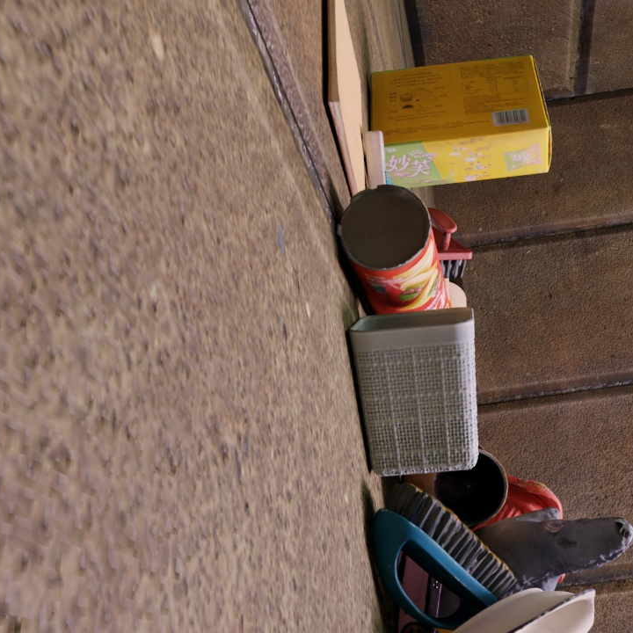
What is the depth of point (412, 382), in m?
0.56
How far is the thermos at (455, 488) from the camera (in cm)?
70.9
